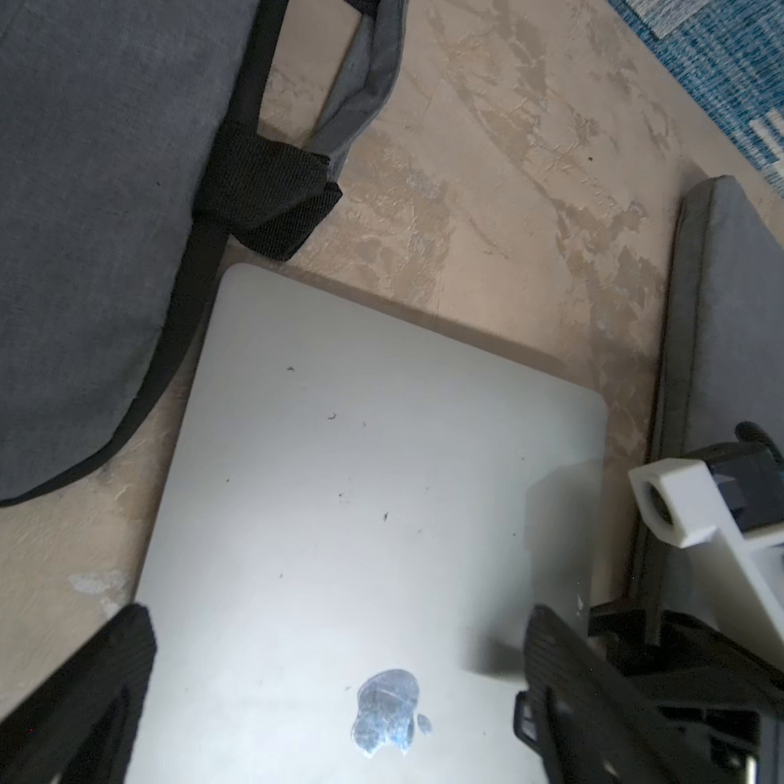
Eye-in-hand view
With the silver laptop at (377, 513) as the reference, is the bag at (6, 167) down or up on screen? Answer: up
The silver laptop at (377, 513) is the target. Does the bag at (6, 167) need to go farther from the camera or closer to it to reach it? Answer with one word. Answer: farther
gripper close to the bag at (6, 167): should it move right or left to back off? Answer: right
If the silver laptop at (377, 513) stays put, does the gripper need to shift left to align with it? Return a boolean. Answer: false
